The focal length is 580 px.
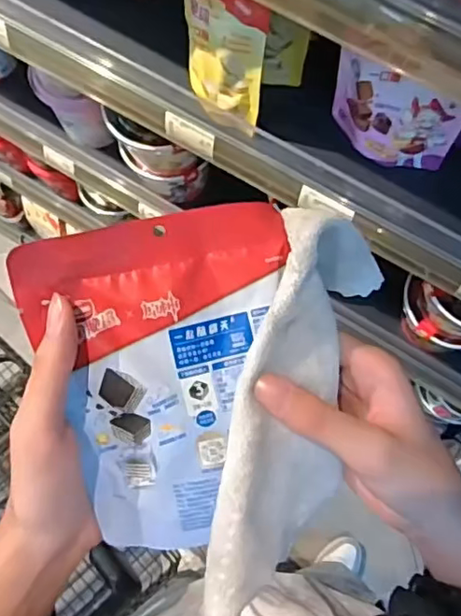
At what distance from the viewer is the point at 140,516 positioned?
0.30 meters

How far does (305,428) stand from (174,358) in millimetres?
76

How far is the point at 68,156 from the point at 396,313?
2.051ft

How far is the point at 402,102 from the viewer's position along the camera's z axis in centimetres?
57.1

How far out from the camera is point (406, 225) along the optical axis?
2.045 feet

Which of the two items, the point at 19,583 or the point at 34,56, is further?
the point at 34,56

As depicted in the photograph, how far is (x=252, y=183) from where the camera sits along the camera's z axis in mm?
689

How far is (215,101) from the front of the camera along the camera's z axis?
2.102ft

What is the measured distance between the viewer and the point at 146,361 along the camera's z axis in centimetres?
29.0

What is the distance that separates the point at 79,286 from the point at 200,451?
102 mm

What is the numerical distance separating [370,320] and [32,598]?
72.0 centimetres

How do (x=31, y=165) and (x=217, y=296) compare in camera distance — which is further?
(x=31, y=165)

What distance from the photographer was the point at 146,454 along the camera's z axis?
29.8 cm

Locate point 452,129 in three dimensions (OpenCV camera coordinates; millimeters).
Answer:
(224, -179, 582)

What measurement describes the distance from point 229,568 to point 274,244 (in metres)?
0.17

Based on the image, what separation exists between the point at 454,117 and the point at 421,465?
40.2 cm

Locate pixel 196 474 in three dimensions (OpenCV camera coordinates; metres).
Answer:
(-0.018, 0.086, 0.294)

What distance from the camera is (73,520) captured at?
29.5 centimetres

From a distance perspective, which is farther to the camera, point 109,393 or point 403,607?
point 403,607

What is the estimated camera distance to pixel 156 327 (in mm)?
292

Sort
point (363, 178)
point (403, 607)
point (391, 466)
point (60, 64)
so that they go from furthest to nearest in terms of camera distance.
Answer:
point (60, 64)
point (363, 178)
point (403, 607)
point (391, 466)

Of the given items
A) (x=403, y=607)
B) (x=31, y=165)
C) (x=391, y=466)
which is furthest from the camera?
(x=31, y=165)

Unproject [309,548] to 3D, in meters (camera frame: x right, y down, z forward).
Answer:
(0.209, 0.638, 1.476)
